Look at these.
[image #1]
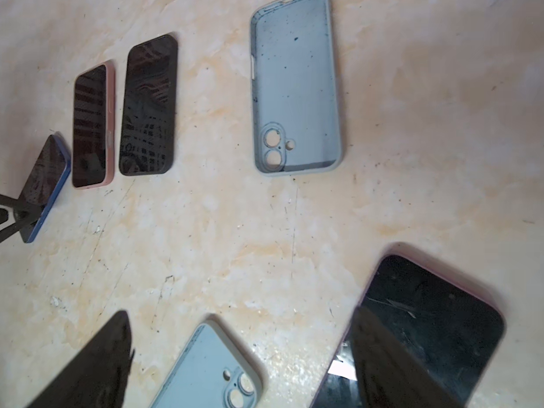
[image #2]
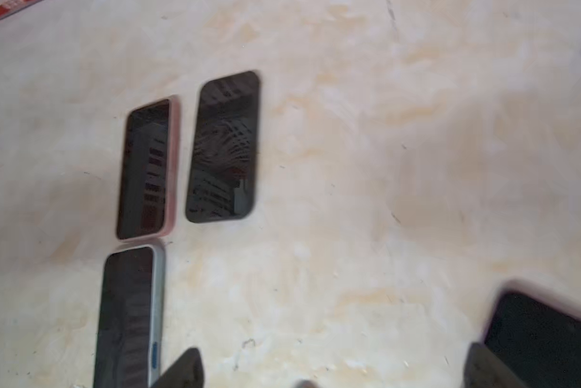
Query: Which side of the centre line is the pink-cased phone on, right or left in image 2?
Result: left
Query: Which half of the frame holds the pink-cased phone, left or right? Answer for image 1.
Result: left
